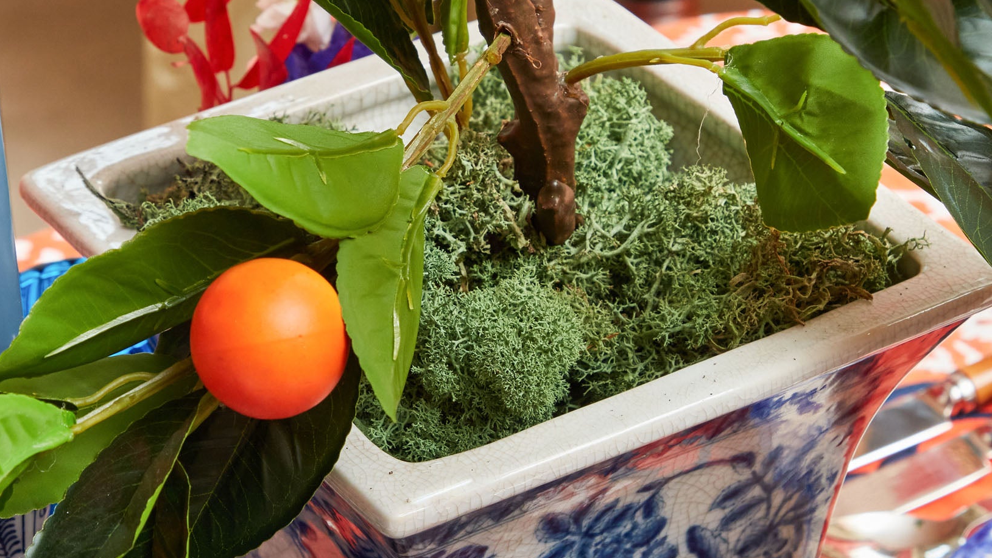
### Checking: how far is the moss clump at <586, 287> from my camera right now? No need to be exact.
About 607 mm.

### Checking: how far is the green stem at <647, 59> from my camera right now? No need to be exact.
About 557 mm.

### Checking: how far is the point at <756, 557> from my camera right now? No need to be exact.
About 598 mm.

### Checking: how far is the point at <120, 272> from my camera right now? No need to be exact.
About 465 mm.

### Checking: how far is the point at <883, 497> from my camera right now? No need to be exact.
About 747 mm.

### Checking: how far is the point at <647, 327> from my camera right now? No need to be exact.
About 589 mm.

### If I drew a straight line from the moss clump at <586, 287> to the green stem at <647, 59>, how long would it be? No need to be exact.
About 81 mm.

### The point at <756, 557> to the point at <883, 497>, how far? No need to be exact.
About 166 mm.

